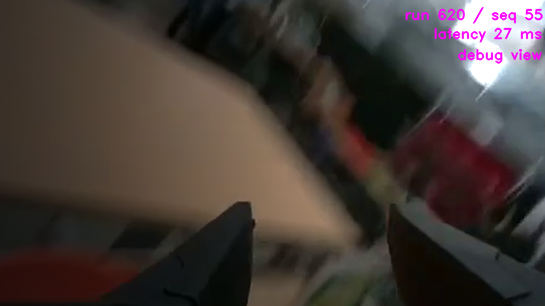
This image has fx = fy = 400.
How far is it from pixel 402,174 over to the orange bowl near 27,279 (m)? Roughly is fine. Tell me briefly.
It comes to 3.5 m.
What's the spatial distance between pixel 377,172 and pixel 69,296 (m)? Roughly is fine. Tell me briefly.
Approximately 3.0 m.
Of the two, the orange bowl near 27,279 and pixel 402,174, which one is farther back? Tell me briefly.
I think pixel 402,174.
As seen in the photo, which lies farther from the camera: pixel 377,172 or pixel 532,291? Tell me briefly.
Pixel 377,172.
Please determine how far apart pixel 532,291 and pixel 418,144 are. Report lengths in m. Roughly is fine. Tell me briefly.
About 3.8 m apart.
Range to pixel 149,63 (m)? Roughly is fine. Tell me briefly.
1.0 m, roughly.
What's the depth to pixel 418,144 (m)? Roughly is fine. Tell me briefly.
That's 3.6 m.
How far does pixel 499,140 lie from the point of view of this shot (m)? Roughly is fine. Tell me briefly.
3.5 m or so.
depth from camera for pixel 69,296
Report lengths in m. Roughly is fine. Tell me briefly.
Its depth is about 0.4 m.
